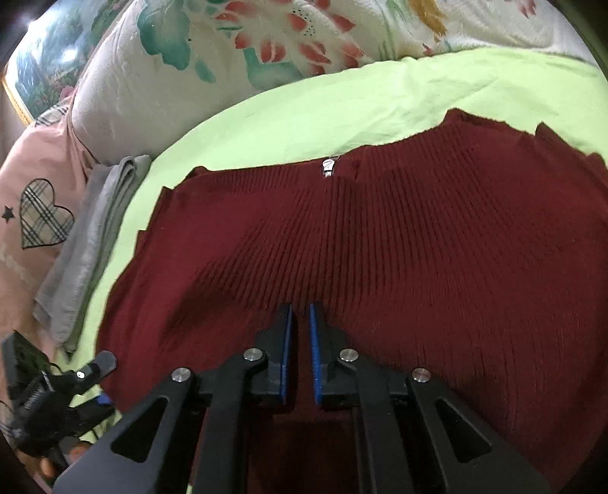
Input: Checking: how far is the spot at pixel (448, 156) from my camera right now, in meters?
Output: I'd estimate 0.118 m.
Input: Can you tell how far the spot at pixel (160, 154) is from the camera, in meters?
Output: Around 0.430 m.
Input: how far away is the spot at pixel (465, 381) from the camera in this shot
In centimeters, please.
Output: Looks like 6.3 cm.
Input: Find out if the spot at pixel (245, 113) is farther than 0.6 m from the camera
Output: No.
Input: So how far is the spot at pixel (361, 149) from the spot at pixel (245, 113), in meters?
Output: Close to 0.236 m.
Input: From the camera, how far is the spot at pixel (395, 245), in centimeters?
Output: I'd estimate 11.1 cm.
